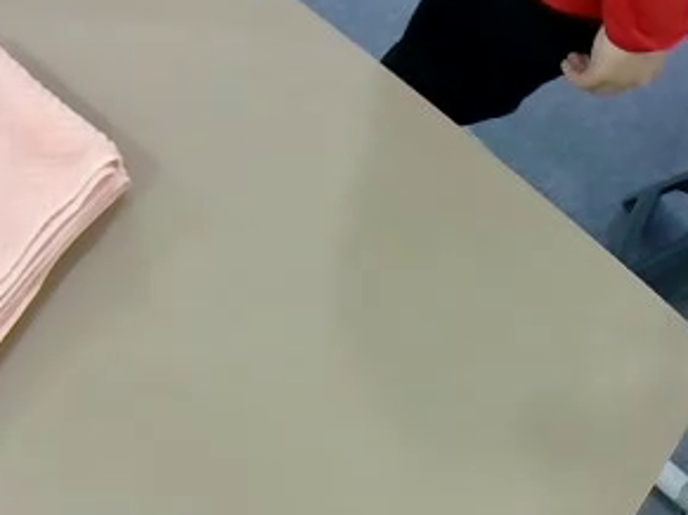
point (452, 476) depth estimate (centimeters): 65.2
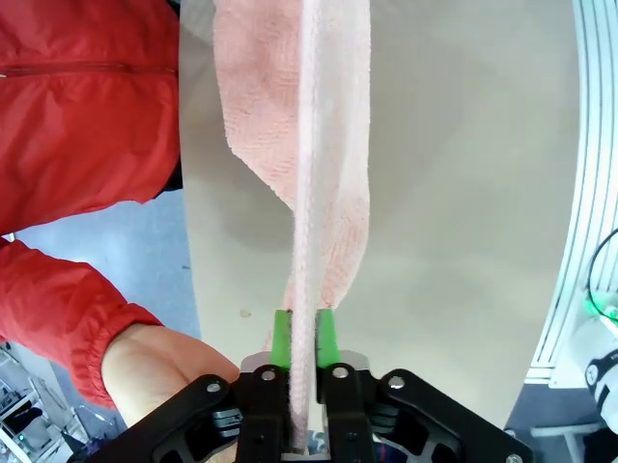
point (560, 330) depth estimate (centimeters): 57.8
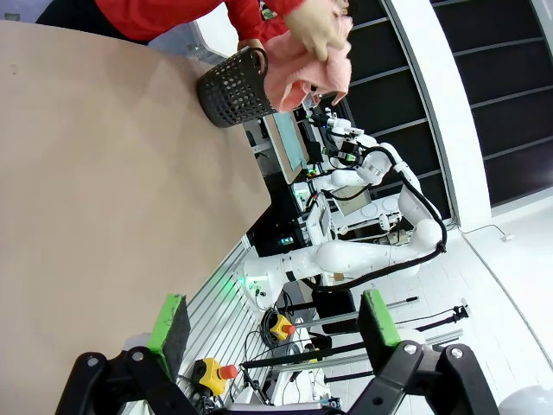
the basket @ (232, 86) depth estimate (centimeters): 84.9
